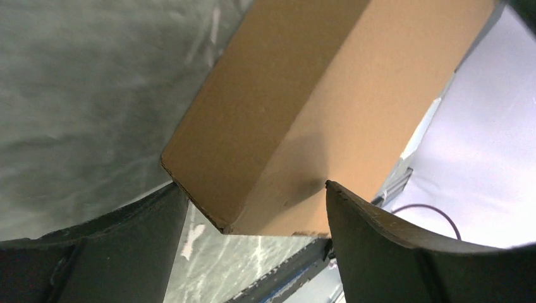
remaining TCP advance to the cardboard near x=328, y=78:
1.4 centimeters
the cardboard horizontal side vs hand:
Right
